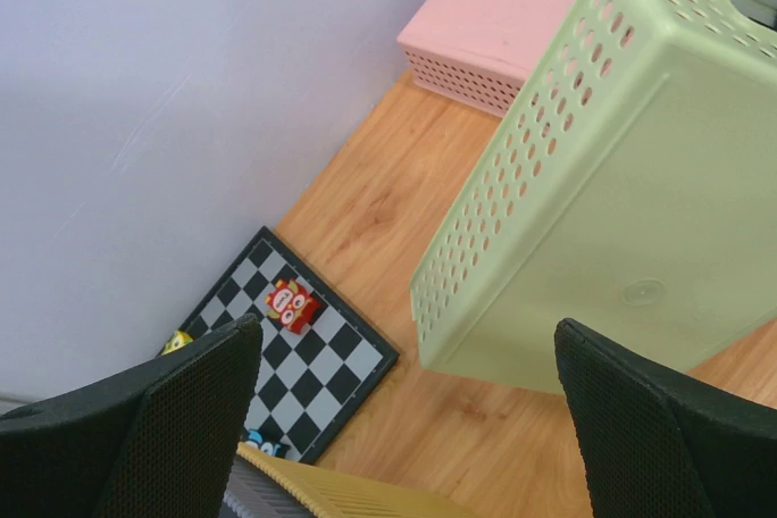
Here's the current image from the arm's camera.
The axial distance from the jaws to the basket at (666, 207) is 9.0 centimeters.
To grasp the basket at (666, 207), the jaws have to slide right.
